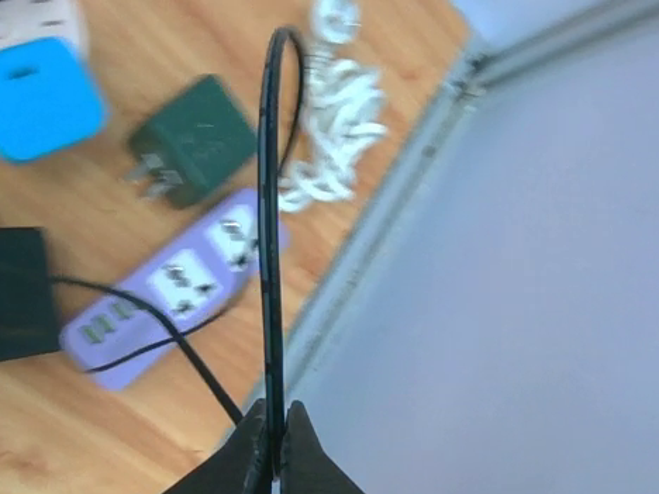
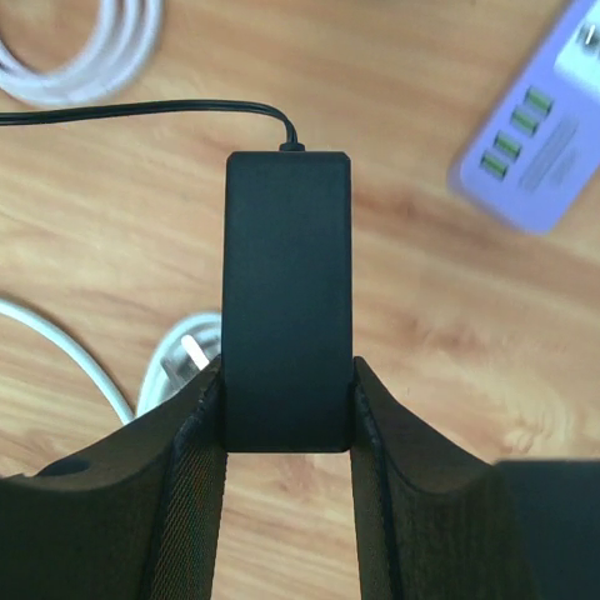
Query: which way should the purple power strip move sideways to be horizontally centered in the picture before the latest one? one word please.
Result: Right
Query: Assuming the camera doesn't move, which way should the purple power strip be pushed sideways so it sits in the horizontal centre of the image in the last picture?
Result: Left
